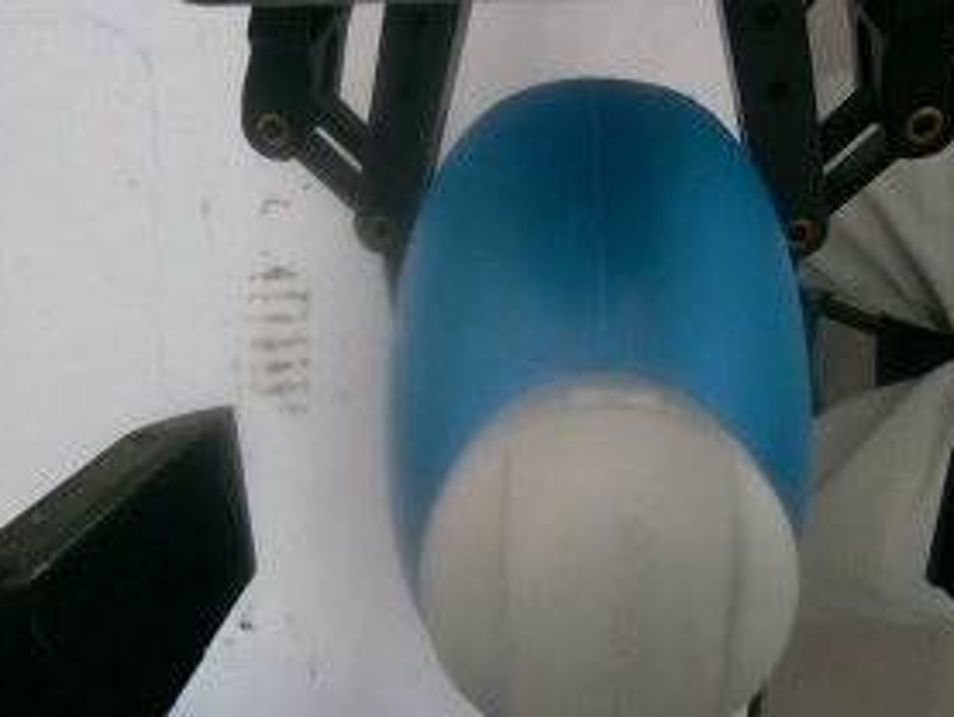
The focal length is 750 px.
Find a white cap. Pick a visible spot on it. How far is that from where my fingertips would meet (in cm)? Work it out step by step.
Where the fingertips would meet: pixel (577, 463), depth: about 11.4 cm
White cap: pixel (611, 546), depth: about 5.2 cm
Forward = object depth - fingertip depth = 5.2 - 11.4 = -6.2 cm
Right of the fingertips: about -0.3 cm
Down from the fingertips: about 0.2 cm
Straight-line distance = sqrt(forward^2 + right^2 + down^2) = sqrt((-6.2)^2 + (-0.3)^2 + 0.2^2) = 6.2 cm
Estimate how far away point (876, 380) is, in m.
0.583
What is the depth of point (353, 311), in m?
0.361
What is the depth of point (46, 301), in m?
0.375
